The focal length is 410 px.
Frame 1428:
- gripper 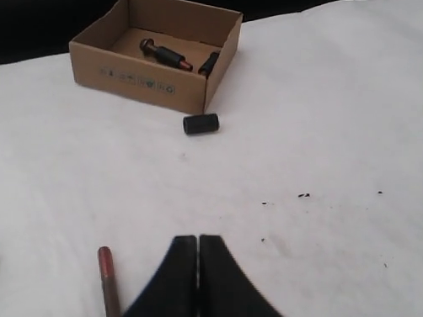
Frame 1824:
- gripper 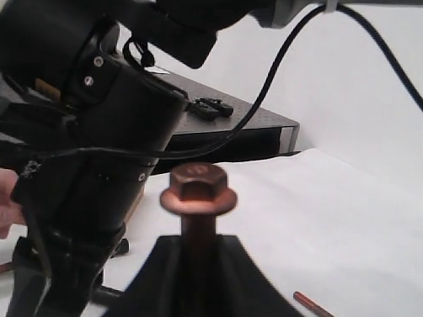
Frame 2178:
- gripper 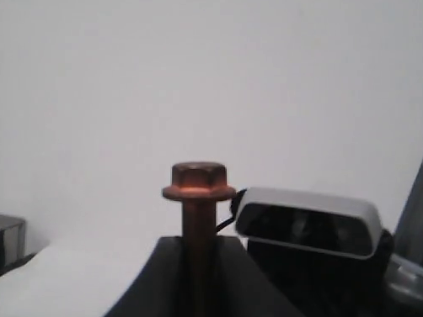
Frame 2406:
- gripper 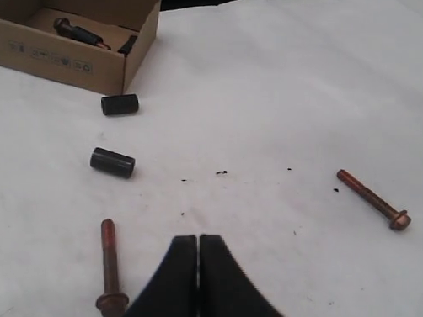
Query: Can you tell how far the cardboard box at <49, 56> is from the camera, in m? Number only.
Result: 0.39
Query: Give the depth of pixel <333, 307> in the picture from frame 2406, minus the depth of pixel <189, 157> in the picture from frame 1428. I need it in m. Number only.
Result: -0.09
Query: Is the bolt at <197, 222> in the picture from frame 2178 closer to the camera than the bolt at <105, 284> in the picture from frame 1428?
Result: Yes
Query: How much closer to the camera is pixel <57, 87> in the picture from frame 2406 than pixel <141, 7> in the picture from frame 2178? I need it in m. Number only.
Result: 0.31
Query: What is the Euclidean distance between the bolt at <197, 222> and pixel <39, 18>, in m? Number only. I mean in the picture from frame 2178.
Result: 0.74
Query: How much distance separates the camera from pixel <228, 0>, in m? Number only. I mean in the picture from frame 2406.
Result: 0.66
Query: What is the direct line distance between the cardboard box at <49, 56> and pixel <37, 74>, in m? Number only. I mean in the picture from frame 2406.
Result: 0.03
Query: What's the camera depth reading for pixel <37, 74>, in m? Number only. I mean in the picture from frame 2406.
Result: 0.40
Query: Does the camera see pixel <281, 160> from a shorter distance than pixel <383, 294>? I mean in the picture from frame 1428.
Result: No
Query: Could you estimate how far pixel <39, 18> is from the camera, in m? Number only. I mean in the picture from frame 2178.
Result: 0.73
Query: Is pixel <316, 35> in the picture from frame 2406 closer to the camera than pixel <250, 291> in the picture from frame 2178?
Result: No
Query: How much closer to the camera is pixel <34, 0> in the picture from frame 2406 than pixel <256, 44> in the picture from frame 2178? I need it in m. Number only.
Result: 0.21
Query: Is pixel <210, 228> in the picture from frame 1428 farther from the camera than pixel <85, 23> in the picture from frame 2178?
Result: No
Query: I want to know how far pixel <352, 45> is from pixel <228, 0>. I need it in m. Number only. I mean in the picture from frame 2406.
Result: 0.20
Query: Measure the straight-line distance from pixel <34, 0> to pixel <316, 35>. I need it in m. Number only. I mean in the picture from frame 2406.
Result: 0.38
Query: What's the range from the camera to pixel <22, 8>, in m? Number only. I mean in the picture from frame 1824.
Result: 0.19
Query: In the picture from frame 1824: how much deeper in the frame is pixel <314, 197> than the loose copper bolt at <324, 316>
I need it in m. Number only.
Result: 0.29
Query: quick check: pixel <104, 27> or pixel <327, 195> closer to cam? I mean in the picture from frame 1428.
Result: pixel <327, 195>
